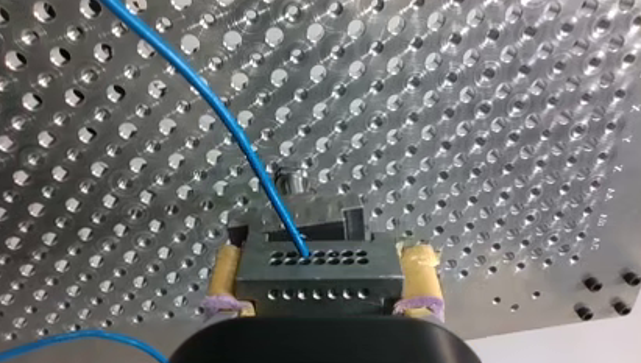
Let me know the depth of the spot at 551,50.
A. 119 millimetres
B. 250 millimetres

B

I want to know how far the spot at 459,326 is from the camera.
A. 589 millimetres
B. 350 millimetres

B

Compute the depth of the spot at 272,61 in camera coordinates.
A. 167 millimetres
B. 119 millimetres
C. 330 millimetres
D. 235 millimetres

D

